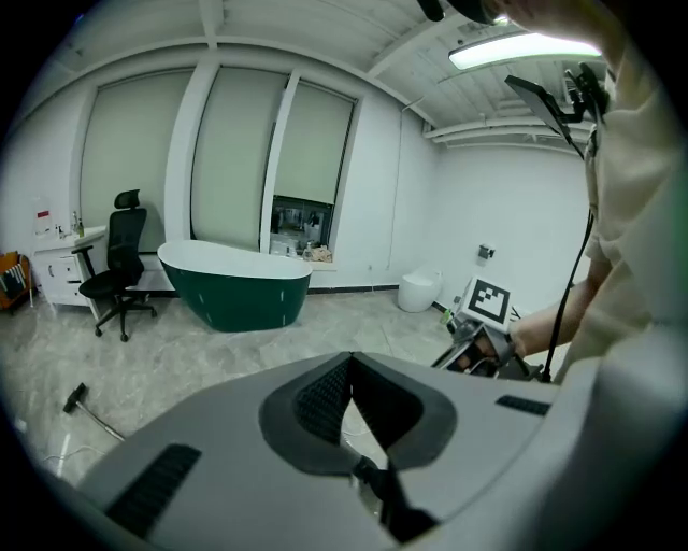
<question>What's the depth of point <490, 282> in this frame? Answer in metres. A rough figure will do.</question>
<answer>0.18 m</answer>
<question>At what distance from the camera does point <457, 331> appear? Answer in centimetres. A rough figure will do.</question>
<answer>20 cm</answer>
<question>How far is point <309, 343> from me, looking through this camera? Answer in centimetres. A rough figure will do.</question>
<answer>128 cm</answer>
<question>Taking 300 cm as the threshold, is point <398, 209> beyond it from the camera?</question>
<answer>No</answer>
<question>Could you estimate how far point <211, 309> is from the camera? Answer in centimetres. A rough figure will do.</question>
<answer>97 cm</answer>
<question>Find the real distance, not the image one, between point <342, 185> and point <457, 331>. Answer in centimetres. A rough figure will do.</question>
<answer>197 cm</answer>
